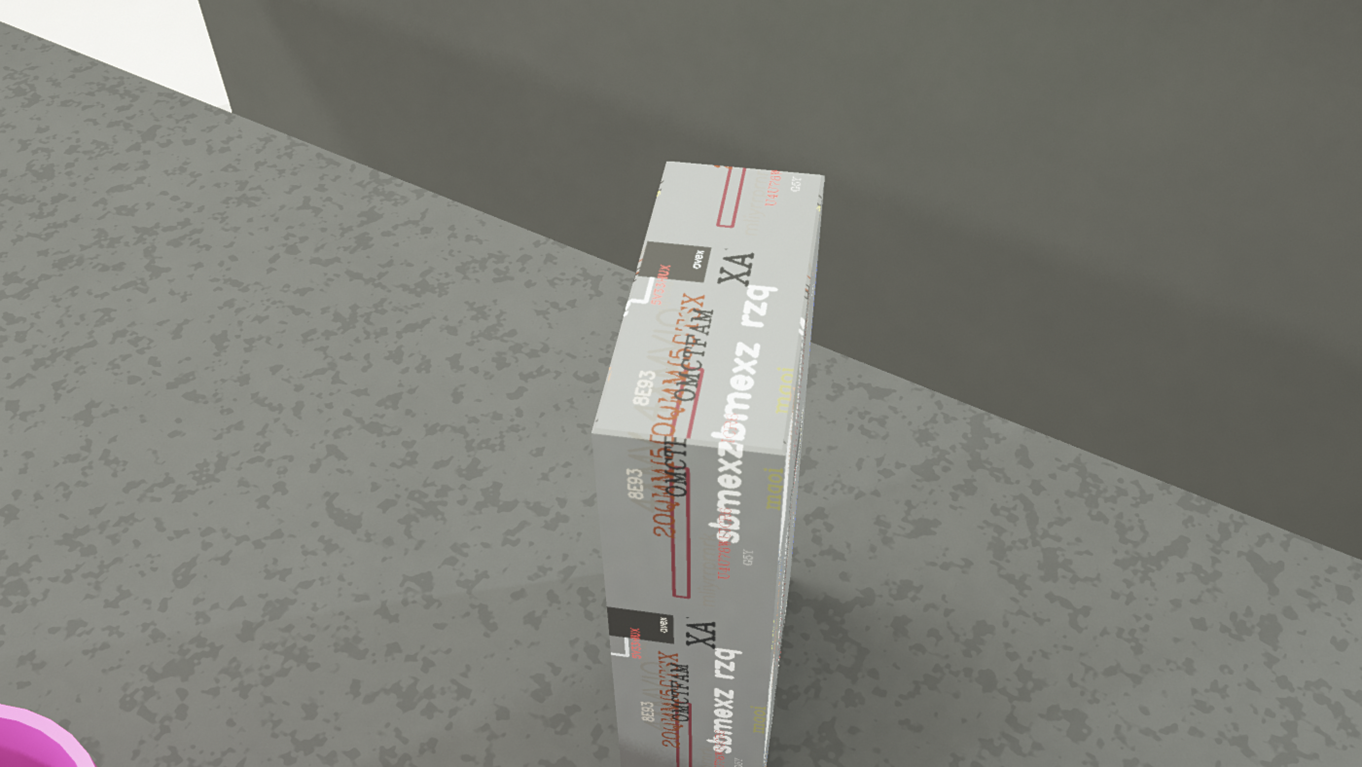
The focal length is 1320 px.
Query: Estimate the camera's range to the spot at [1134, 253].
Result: 72.1 cm
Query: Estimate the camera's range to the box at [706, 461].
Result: 26.2 cm
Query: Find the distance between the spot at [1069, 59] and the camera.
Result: 66.8 cm
